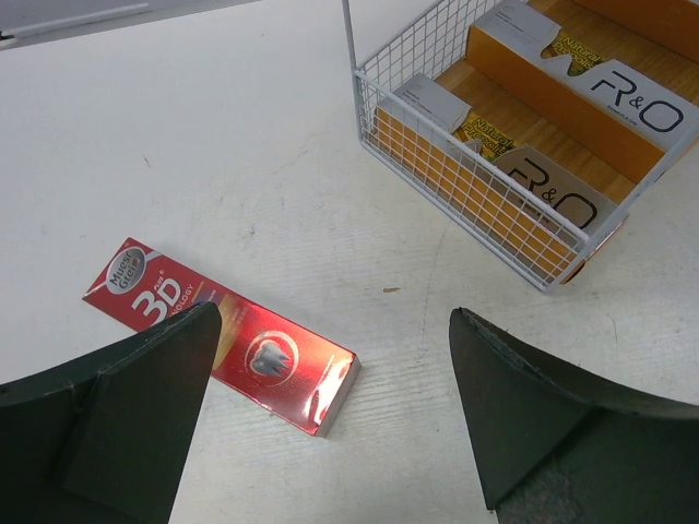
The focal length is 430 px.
- the point at 653,316/the point at 439,68 farther from lens: the point at 439,68
- 3D distance between the point at 347,269 and the point at 591,440: 27 cm
- the point at 547,123 depth estimate: 35 cm
- the point at 347,269 depth from viewpoint: 33 cm
- d(the point at 547,123, the point at 439,68): 11 cm
- the point at 160,25 vs the point at 591,440 nearer camera: the point at 591,440
- the point at 651,132 camera distance: 29 cm
